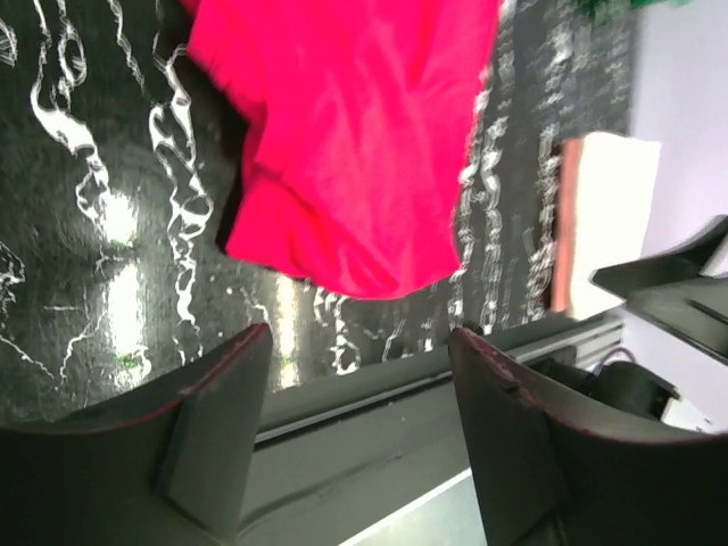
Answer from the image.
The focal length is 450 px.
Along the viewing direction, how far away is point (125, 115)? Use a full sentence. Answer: From the lens, point (125, 115) is about 9.6in away.
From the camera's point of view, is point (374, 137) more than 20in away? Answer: No
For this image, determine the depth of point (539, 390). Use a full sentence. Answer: The distance between the lens and point (539, 390) is 3.6in.
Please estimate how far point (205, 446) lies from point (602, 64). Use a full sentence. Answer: From point (205, 446) to point (602, 64) it is 28.7in.
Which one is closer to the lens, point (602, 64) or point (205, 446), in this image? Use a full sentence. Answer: In this photo, of point (602, 64) and point (205, 446), the one closer to the camera is point (205, 446).
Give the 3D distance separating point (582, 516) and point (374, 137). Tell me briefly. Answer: Straight-line distance, point (582, 516) to point (374, 137): 11.5in.
